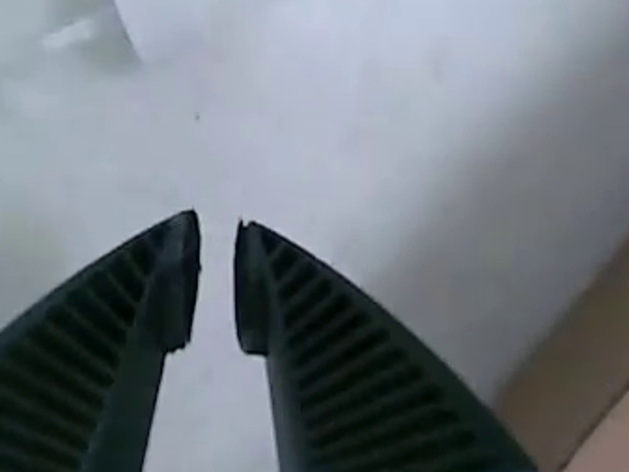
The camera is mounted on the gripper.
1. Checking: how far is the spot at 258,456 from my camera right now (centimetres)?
19 cm
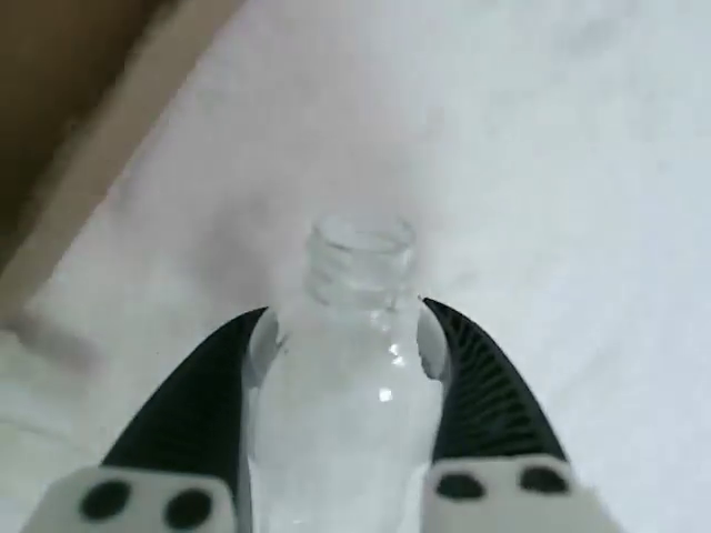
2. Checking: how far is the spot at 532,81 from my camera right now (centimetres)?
12 cm
